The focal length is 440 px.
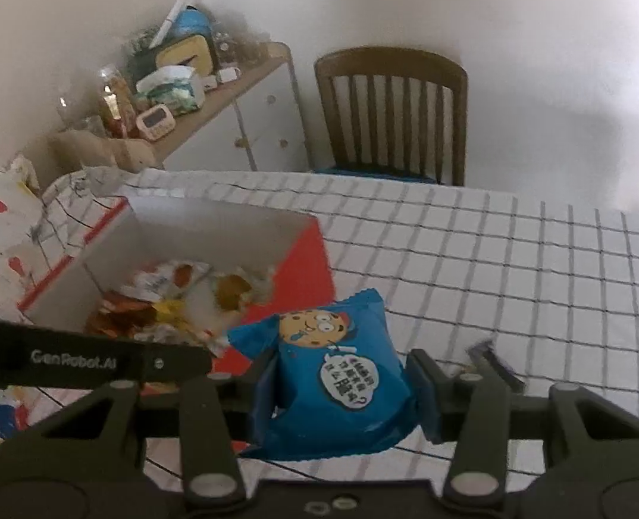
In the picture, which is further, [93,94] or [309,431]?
[93,94]

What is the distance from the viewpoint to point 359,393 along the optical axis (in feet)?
0.379

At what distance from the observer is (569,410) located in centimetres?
7.2

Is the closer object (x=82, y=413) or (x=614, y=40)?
(x=82, y=413)

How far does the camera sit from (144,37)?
1.035 metres

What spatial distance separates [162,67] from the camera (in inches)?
37.58

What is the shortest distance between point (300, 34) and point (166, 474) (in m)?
1.136

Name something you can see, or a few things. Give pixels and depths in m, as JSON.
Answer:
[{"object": "box", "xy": [237, 218], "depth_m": 0.460}, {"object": "blue cookie bag", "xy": [338, 373], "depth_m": 0.120}]

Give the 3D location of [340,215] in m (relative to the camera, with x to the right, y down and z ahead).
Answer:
(0.027, -0.058, 0.578)

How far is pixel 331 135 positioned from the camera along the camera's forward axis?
1275 mm

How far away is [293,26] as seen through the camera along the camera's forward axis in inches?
44.09

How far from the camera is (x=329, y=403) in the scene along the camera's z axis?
11.3 centimetres

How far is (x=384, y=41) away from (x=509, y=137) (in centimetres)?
42.8

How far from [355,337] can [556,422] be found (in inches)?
2.73

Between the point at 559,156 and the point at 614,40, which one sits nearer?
the point at 614,40

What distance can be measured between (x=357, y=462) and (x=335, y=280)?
0.215 m

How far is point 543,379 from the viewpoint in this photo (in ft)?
1.134

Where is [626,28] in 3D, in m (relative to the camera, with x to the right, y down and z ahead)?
(0.727, -0.557, 0.762)
